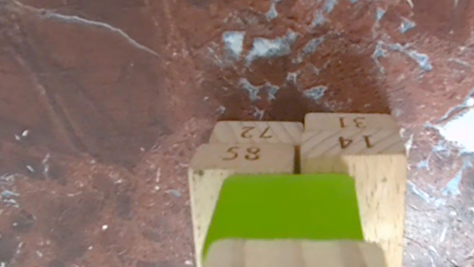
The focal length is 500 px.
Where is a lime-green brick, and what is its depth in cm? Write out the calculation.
Position in the image: (269, 206)
Edge pixels: (212, 215), (356, 202)
Span in the image = sqrt((356 - 212)**2 + (215 - 202)**2) = 145 px
Real span ~ 2.9 cm
Depth = focal length * real span / span in the image = 500 * 2.9 / 145 = 10.0 cm
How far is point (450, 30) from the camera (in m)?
0.13
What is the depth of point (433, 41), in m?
0.13
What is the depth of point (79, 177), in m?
0.15
